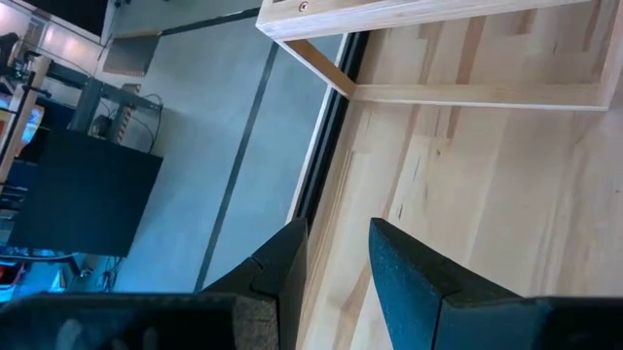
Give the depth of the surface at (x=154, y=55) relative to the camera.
About 10 ft
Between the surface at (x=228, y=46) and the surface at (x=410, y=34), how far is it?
About 7 ft
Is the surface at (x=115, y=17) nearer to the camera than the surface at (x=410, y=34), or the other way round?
The surface at (x=410, y=34)
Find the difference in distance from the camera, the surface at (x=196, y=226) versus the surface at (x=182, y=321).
About 7 ft
